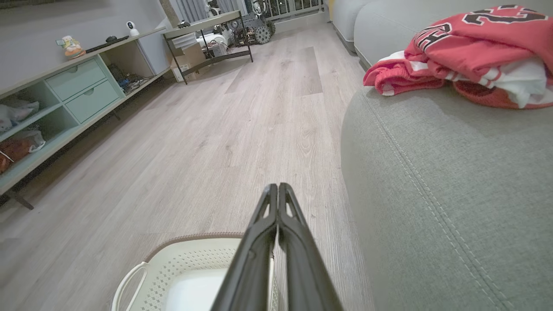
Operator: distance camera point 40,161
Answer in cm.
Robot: 110.7
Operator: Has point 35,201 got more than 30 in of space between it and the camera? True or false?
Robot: true
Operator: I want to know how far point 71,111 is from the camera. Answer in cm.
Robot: 127.5
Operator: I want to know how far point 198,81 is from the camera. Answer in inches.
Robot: 85.8
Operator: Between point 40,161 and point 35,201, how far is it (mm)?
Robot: 222
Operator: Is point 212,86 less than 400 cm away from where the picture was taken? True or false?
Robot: true
